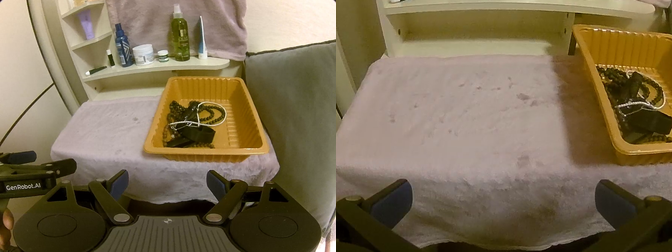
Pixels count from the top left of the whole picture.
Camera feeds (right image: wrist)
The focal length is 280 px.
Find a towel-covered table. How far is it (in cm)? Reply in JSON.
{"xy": [455, 120], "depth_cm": 36.5}
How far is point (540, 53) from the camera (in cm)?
50.5
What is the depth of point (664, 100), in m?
0.40
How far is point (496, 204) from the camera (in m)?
0.33
